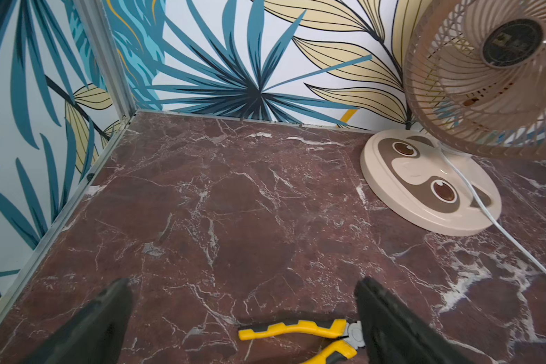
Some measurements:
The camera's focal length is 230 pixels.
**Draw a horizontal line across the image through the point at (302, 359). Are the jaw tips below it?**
no

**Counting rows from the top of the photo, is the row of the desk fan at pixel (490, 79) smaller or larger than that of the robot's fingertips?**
smaller

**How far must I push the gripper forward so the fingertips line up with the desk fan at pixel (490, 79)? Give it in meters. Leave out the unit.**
0.213

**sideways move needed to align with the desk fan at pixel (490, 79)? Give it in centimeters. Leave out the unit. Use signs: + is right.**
28.4

